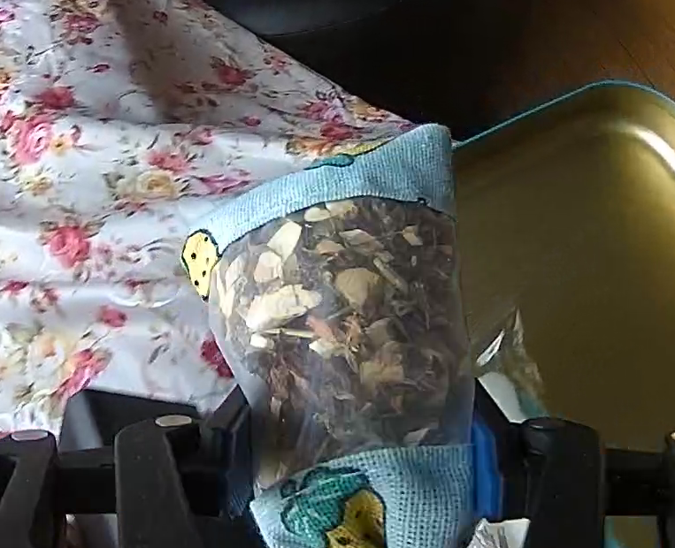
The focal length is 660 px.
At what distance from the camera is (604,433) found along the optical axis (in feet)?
0.79

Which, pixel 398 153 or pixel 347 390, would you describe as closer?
pixel 347 390

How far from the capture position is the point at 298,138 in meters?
0.32

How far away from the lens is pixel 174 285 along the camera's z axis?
0.879ft

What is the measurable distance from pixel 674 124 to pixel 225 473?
25.3 cm

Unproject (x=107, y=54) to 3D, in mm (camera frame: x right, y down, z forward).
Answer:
(-135, -126, 352)

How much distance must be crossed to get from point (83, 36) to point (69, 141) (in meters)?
0.09

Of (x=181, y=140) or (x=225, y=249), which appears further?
(x=181, y=140)

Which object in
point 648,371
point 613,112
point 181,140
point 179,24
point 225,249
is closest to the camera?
point 225,249

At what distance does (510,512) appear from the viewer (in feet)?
0.34

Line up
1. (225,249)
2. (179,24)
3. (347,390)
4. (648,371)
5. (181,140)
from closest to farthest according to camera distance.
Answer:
1. (347,390)
2. (225,249)
3. (648,371)
4. (181,140)
5. (179,24)

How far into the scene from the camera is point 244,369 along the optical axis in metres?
0.13

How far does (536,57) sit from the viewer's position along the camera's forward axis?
2.471ft

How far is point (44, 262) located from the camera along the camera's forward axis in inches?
10.90

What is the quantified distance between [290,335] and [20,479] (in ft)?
0.20

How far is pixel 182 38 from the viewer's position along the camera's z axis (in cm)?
41.9

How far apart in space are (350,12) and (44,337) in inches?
12.84

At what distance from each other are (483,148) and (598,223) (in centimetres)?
6.2

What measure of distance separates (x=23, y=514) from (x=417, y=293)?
0.08 metres

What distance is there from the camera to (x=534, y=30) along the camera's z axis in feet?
2.52

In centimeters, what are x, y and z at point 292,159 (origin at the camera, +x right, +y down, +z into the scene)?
(-2.2, -5.5, 31.3)

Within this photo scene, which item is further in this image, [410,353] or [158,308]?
[158,308]

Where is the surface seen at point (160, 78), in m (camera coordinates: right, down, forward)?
(-0.106, -0.116, 0.372)
